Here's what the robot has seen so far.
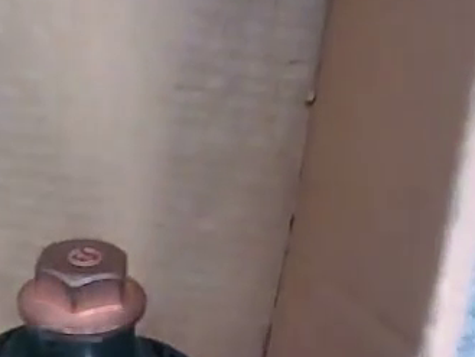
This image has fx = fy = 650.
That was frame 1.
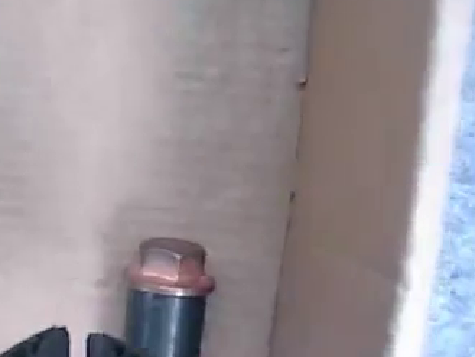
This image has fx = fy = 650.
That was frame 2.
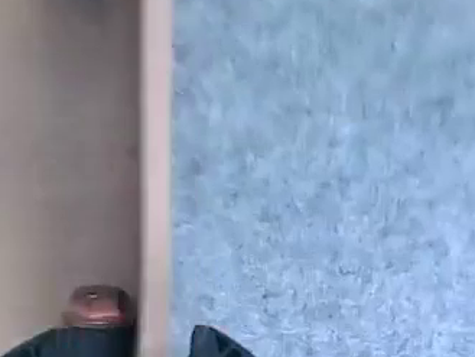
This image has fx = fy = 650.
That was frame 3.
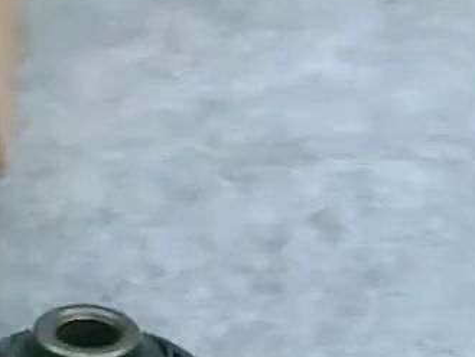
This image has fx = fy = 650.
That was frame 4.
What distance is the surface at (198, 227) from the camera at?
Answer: The camera is 7.9 in from the surface at (198, 227).
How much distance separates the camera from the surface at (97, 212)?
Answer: Its depth is about 7.9 in.
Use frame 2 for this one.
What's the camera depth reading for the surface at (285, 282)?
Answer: 6.1 in or so.
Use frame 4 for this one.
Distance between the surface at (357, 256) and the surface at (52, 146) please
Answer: My estimate is 4.0 in.
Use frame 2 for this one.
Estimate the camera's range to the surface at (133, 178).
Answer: Close to 6.1 in.
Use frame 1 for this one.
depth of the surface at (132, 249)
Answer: That's 5.7 in.
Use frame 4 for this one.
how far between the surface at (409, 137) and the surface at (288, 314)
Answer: Approximately 2.8 in.
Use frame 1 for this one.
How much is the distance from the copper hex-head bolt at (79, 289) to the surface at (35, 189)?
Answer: It's about 1.9 in.
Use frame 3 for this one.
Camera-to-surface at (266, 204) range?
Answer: Its depth is about 7.9 in.
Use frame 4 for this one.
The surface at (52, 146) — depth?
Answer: It's roughly 8.1 in from the lens.
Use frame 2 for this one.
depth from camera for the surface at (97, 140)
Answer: It's 6.1 in away.
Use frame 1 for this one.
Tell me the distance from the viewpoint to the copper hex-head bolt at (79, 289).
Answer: I'd estimate 4.0 in.
